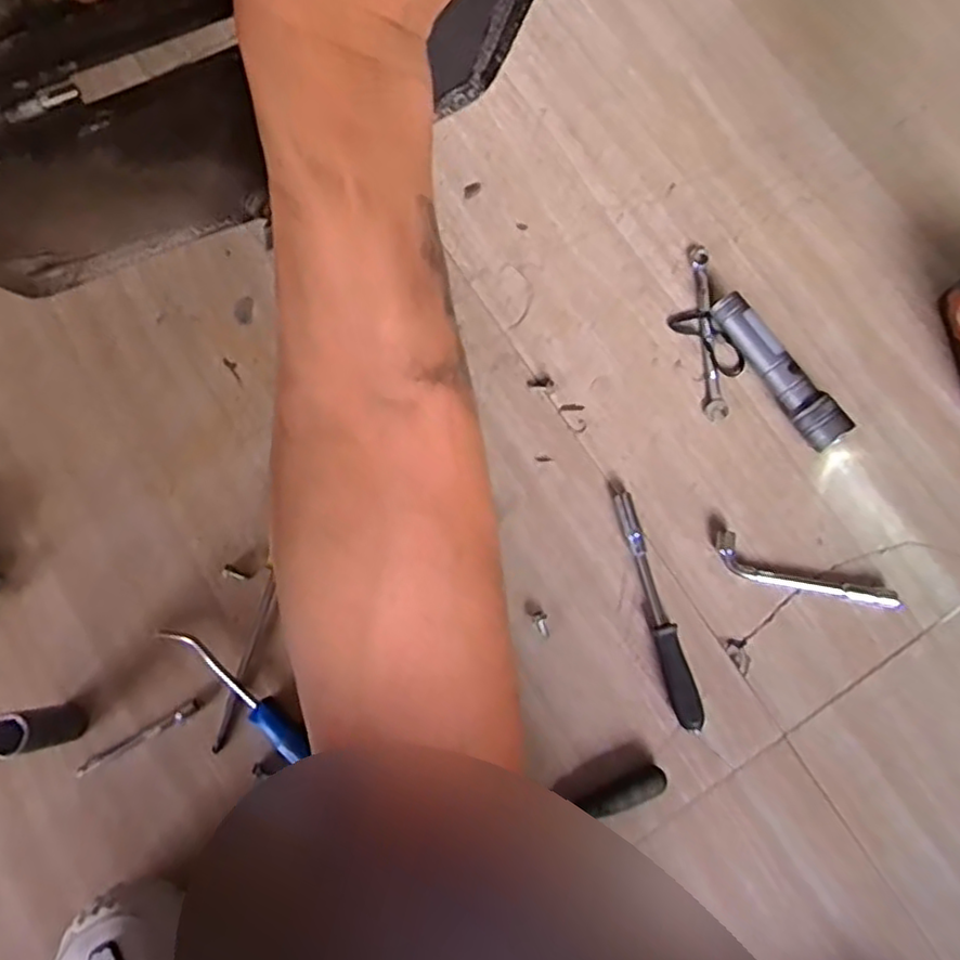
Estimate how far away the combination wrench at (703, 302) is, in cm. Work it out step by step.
Edge pixels: (694, 246), (717, 420)
Real span parallel to the image plane: about 15.2 cm
Apparent span = sqrt((717 - 694)^2 + (420 - 246)^2) = 176 px
Focal length: about 720 px
Distance from the camera = focal length * real span / apparent span = 720 * 15.2 / 176 = 62.2 cm
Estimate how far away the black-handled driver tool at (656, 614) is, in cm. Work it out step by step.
Edge pixels: (615, 491), (696, 733)
Real span parallel to the image plane: about 20.1 cm
Apparent span = sqrt((696 - 615)^2 + (733 - 491)^2) = 255 px
Distance from the camera = focal length * real span / apparent span = 720 * 20.1 / 255 = 56.8 cm
